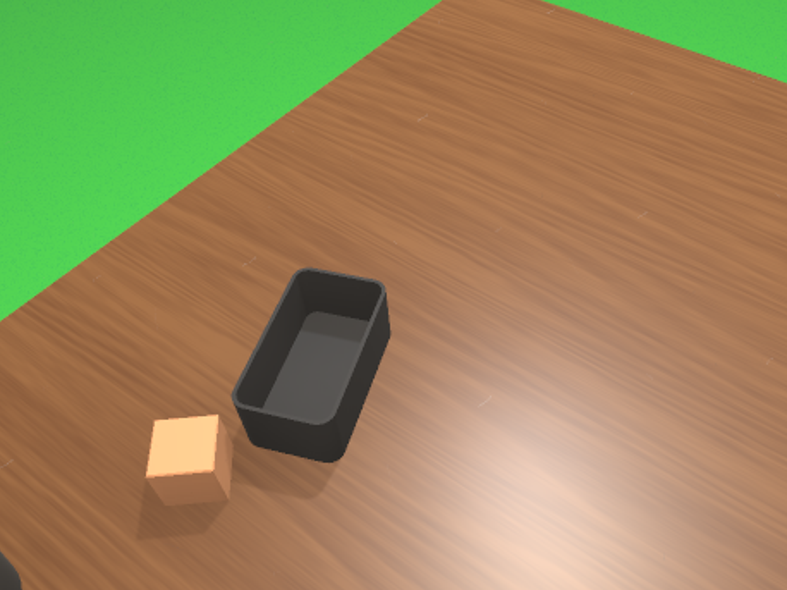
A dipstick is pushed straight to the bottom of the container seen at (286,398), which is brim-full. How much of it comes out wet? Approx. 32 mm.
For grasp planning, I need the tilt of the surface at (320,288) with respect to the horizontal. Approx. 90°.
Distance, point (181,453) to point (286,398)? Approx. 64 mm.
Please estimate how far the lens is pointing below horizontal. Approx. 48°.
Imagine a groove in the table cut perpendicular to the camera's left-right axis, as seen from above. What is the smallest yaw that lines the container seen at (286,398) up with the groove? Approx. 22°.
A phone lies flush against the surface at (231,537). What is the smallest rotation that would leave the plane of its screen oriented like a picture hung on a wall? Approx. 90°.
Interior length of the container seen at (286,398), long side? Approx. 84 mm.
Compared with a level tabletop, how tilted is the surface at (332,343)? Approx. 0°.
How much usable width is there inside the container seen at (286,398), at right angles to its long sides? Approx. 46 mm.
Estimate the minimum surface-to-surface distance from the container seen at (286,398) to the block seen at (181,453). Approx. 8 mm.
